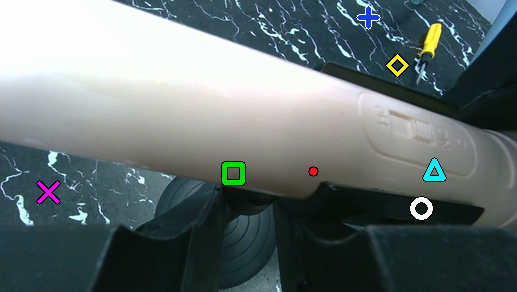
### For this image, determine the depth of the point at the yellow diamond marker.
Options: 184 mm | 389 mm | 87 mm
389 mm

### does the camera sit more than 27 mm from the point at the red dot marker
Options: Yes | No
Yes

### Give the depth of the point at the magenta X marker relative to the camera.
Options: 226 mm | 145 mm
226 mm

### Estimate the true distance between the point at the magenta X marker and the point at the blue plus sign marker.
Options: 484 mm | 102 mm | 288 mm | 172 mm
484 mm

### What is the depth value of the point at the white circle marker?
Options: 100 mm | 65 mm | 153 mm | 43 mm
65 mm

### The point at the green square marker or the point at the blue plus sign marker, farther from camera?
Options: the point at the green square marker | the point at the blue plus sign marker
the point at the blue plus sign marker

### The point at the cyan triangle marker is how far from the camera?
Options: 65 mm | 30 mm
65 mm

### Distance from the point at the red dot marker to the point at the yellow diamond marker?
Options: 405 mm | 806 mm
405 mm

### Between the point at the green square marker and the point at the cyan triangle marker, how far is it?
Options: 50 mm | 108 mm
50 mm

